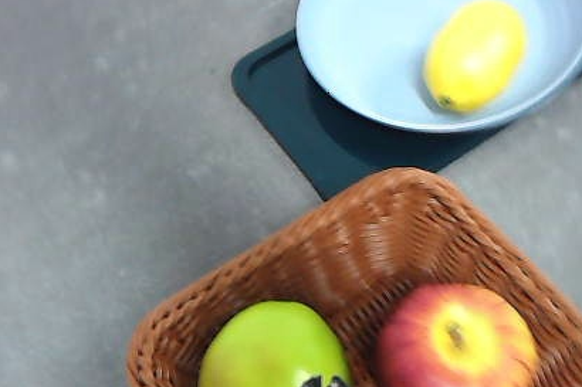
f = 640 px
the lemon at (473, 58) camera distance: 405 mm
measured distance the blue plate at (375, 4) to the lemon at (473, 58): 125 mm
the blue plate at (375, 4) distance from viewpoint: 493 mm
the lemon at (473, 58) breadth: 74 mm
